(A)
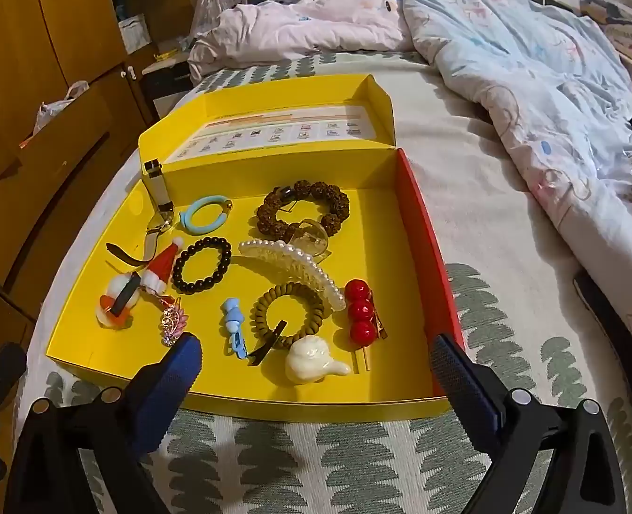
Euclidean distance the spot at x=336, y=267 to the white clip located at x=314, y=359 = 102 millimeters
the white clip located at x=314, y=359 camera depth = 172 millimeters
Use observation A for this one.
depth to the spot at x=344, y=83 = 467 millimeters
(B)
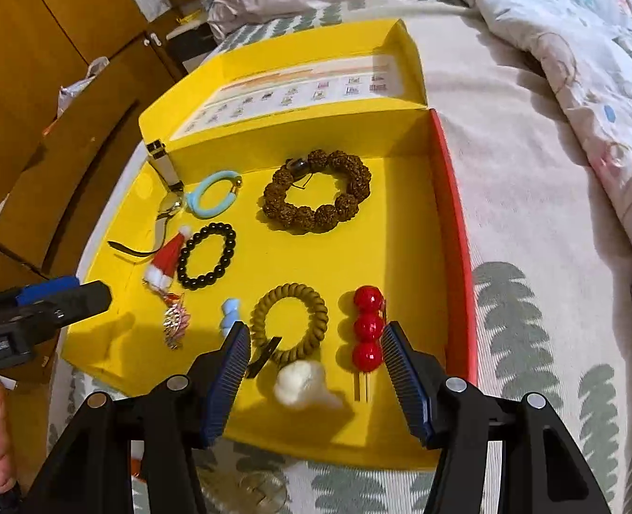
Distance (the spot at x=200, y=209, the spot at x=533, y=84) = 444 millimeters
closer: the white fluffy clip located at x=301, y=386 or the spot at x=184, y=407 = the spot at x=184, y=407
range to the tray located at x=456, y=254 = 150 millimeters
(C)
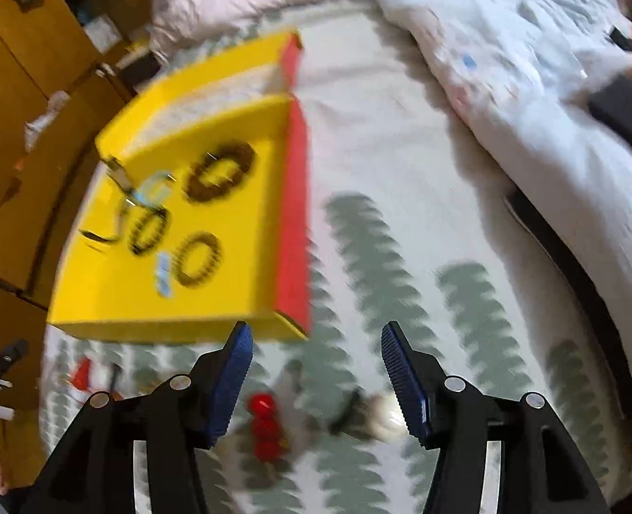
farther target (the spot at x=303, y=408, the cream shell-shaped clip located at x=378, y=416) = the spot at x=303, y=408
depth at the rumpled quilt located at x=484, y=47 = 251 millimeters
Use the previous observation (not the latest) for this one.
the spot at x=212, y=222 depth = 268 millimeters
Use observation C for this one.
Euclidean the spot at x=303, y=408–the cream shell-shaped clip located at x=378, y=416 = 64 millimeters
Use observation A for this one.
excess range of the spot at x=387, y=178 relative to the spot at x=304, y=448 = 150 millimeters
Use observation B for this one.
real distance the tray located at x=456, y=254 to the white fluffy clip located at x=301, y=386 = 112 millimeters
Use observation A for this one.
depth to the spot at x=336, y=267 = 256 millimeters
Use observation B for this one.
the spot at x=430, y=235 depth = 207 millimeters
